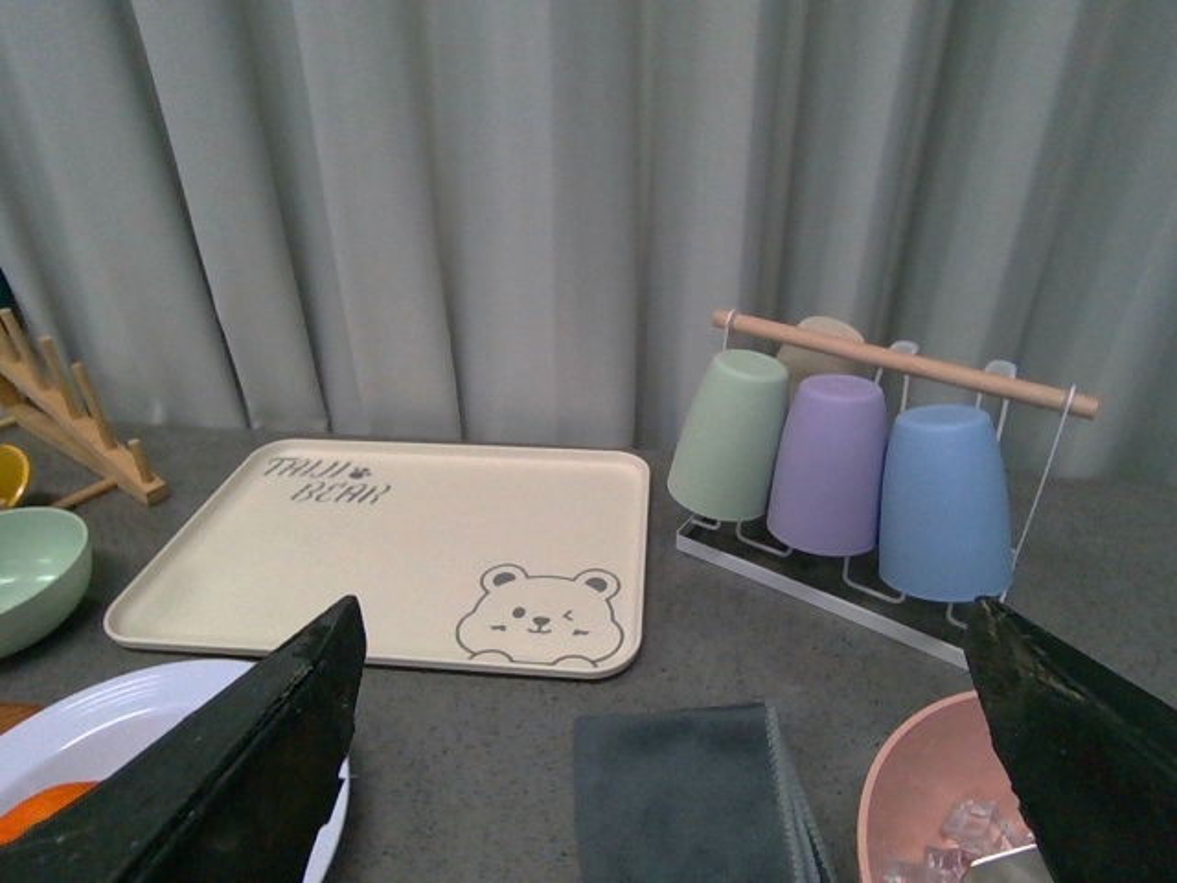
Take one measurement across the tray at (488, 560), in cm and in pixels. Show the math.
Actual span ≈ 38.0 cm
Edge pixels: (168, 543), (643, 567)
Span in pixels = √((643 − 168)² + (567 − 543)²) = 476 px
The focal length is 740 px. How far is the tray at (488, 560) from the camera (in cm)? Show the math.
Depth = focal length × actual span / span in pixels = 740 × 38.0 / 476 = 59.1 cm
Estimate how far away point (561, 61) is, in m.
0.546
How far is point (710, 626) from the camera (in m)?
0.513
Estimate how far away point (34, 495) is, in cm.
66.0
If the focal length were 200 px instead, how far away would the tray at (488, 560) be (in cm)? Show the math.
Depth = focal length × actual span / span in pixels = 200 × 38.0 / 476 = 16.0 cm
